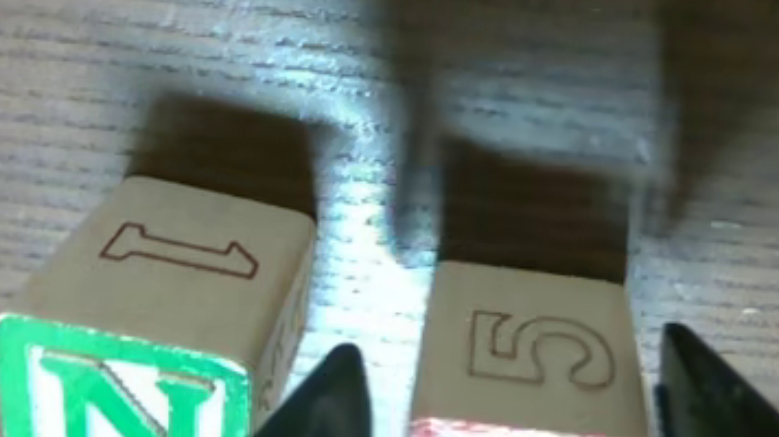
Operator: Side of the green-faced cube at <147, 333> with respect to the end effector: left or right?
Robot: Left
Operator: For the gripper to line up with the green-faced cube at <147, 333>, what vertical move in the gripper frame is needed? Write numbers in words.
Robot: Seventeen millimetres up
